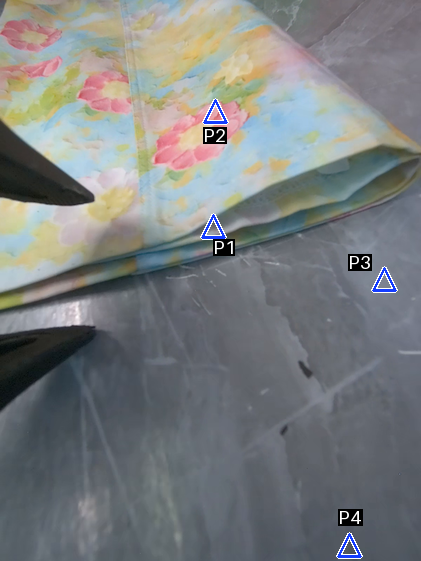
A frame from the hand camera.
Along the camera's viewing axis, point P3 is 0.091 m out.
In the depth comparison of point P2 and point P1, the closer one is point P1.
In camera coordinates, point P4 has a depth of 0.066 m.
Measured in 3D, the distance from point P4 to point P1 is 0.106 m.
